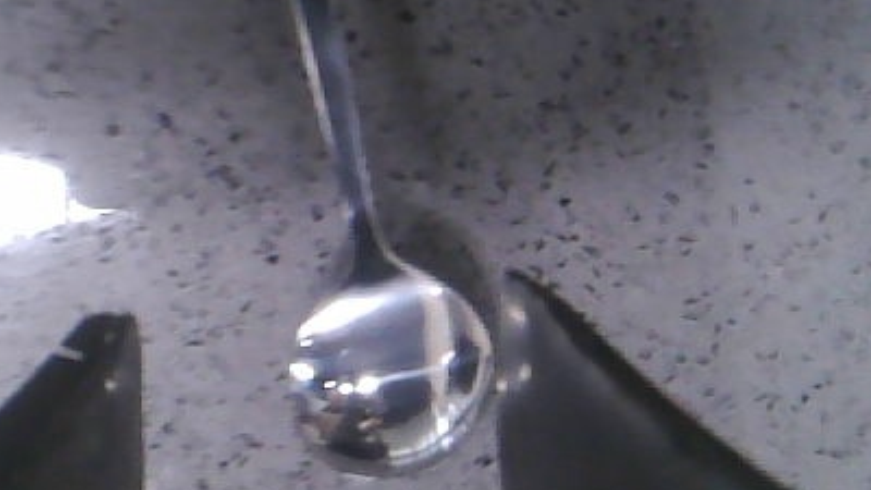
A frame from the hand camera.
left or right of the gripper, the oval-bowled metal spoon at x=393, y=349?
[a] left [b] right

[b] right

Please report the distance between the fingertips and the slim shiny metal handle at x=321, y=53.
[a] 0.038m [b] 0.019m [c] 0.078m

[c] 0.078m

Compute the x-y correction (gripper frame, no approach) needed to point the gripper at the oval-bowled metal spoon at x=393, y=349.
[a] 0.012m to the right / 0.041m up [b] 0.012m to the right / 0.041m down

[b] 0.012m to the right / 0.041m down

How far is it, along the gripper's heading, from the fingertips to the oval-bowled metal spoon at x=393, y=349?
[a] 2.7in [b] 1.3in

[a] 2.7in

